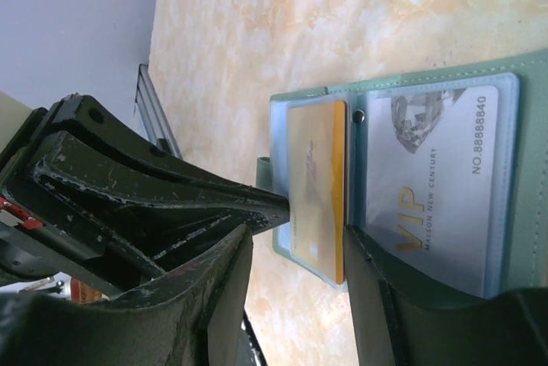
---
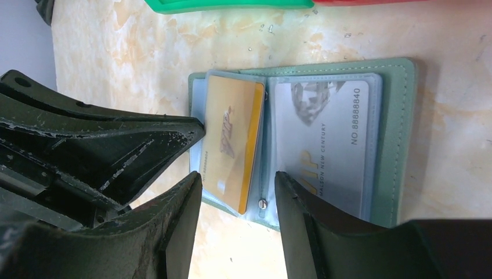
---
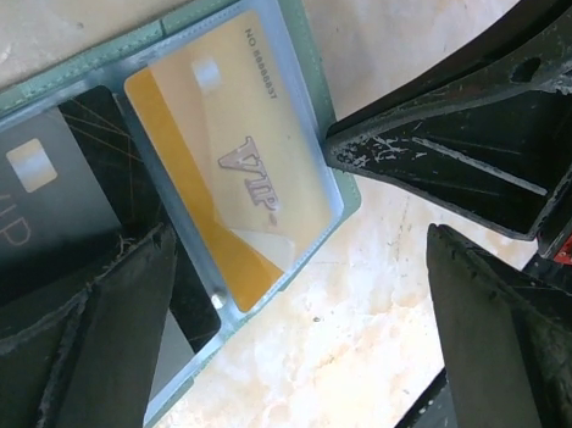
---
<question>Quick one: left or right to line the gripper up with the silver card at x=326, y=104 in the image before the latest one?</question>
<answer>right</answer>
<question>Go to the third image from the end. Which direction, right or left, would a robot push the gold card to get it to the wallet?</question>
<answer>right</answer>
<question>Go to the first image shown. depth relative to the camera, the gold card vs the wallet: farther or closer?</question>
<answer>farther</answer>
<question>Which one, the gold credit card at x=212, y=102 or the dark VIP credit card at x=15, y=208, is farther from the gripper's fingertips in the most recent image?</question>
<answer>the dark VIP credit card</answer>
